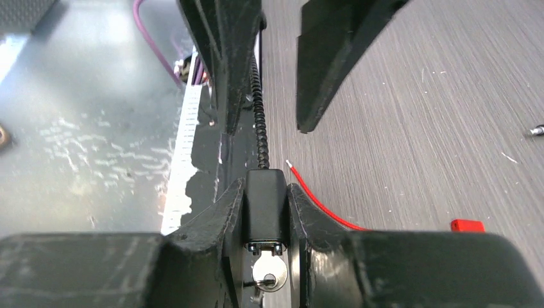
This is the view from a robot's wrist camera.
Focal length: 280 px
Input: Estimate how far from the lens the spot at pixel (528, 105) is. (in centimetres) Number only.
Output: 46.8
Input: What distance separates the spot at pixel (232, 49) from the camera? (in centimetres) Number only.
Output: 11.5
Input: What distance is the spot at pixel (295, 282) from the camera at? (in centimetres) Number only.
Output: 10.0
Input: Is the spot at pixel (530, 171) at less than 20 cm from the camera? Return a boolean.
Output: false
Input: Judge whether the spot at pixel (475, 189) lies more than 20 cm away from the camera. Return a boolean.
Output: true
